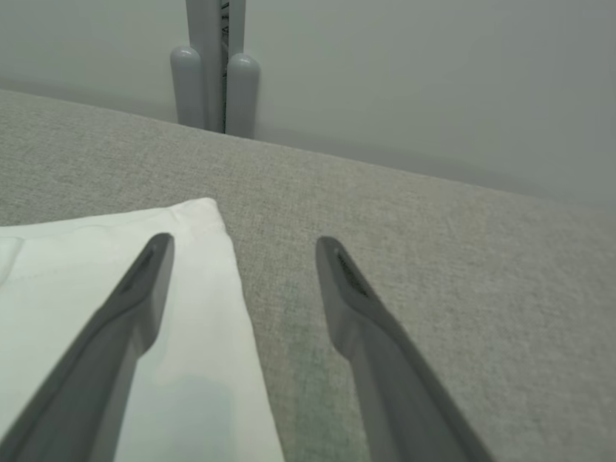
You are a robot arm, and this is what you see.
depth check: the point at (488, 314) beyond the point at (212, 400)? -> yes
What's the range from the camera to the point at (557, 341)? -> 16.9cm
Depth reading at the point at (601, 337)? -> 17.7cm
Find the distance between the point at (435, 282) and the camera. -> 17.3cm
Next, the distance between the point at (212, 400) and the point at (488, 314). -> 12.1cm
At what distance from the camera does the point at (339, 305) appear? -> 8.8cm
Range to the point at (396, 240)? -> 18.4cm
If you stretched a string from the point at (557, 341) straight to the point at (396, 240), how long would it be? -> 7.8cm
